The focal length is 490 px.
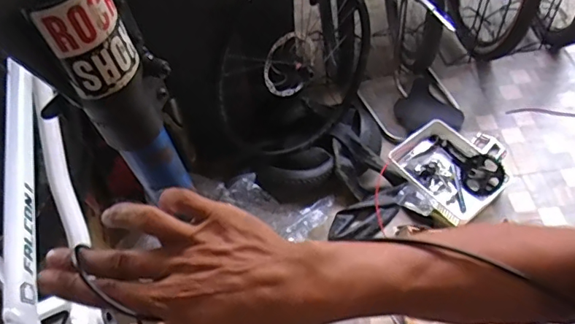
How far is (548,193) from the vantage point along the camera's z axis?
1615 millimetres

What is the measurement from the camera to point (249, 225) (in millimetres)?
358

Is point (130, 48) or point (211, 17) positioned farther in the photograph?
point (211, 17)

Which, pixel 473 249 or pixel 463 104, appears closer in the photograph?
pixel 473 249

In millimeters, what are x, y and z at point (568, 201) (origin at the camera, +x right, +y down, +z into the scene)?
(909, 129, 1595)

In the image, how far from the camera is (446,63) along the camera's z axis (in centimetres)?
198.1

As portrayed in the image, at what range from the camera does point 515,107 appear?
5.901 feet

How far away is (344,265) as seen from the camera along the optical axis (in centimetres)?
34.2

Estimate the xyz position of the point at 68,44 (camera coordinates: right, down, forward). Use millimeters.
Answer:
(-125, -68, 282)

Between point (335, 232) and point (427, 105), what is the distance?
613 millimetres

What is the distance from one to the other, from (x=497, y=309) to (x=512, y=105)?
1620 mm

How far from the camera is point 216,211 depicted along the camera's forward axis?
35.8cm

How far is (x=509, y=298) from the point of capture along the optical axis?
359 millimetres

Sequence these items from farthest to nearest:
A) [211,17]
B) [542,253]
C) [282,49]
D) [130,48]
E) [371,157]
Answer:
[371,157], [282,49], [211,17], [542,253], [130,48]

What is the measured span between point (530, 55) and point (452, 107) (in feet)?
1.453

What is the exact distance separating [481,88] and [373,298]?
168.0 cm

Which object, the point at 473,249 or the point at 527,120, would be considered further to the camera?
the point at 527,120

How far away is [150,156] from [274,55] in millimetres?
1067

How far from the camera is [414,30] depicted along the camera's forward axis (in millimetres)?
2031

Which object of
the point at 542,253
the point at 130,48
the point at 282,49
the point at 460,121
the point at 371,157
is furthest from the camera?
the point at 460,121

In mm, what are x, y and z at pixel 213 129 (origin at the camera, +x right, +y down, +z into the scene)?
(-208, -91, 1384)

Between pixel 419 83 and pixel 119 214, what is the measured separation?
163.6 cm

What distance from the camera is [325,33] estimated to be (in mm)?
1932
